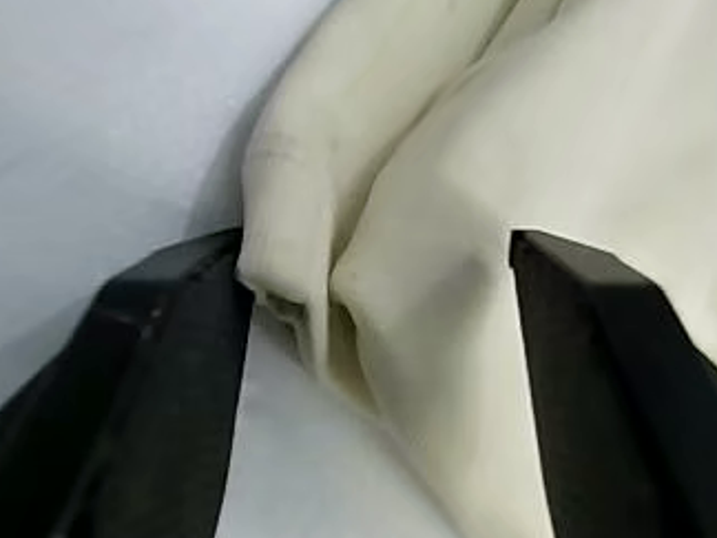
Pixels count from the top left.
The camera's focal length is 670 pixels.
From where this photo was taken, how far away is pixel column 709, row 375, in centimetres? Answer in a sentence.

The range from the camera to pixel column 709, row 375 is 6.4 cm.

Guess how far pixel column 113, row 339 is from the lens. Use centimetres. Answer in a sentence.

The distance from the camera to pixel column 113, row 339 is 6.7 cm.

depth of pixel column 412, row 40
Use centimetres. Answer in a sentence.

Pixel column 412, row 40 is at a depth of 11.3 cm.

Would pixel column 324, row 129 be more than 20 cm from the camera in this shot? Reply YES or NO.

NO

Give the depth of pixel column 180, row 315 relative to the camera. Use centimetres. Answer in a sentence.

The distance between the lens and pixel column 180, row 315 is 7.2 cm.

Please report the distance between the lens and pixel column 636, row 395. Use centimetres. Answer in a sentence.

From the viewpoint of this photo, pixel column 636, row 395 is 6.3 cm away.

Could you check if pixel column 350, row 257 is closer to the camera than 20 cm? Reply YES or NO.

YES

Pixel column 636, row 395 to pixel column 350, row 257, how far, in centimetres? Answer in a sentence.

Between pixel column 636, row 395 and pixel column 350, row 257, the distance is 4.9 cm.

